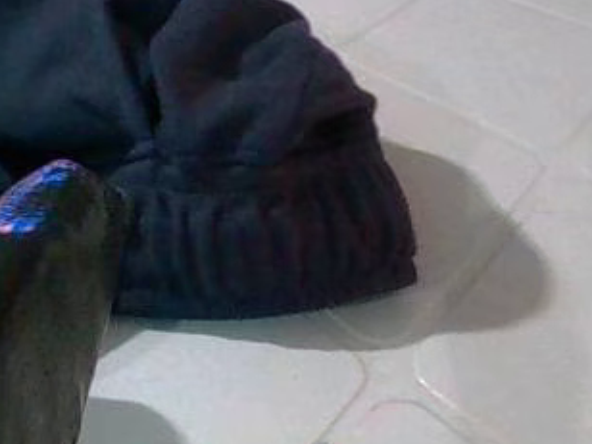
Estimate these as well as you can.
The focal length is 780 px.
### please estimate depth for the point at (68, 429)
In cm, please. Just the number.
8.6

### please estimate depth for the point at (208, 166)
In cm, please. Just the number.
19.6

### please estimate depth for the point at (310, 160)
In cm, please. Just the number.
20.0

